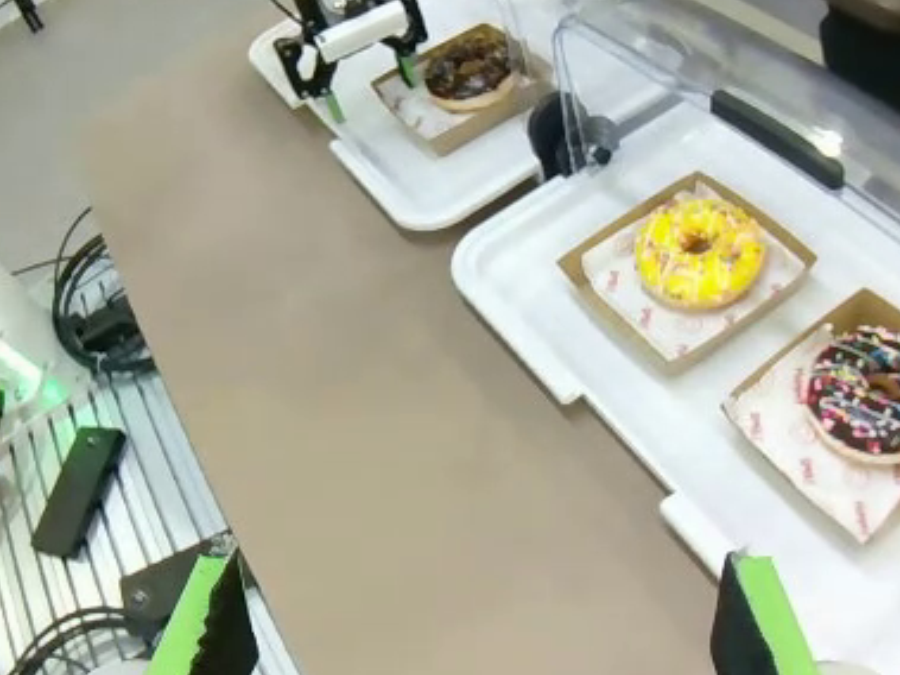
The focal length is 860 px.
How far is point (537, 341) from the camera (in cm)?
60.1
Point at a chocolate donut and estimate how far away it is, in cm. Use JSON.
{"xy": [877, 386], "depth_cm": 48.5}
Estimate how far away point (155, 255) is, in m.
0.823
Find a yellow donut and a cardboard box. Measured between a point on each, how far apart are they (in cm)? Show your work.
Yellow donut: at (699, 243), depth ≈ 60.5 cm
Cardboard box: at (860, 497), depth ≈ 47.5 cm
Difference across the image ≈ 17.8 cm
Depth difference = 60.5 − 47.5 = 13.0 cm
Straight-line distance = √(difference across the image² + depth difference²) = √(17.8² + 13.0²) = 22.0 cm
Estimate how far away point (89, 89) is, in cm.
289.6
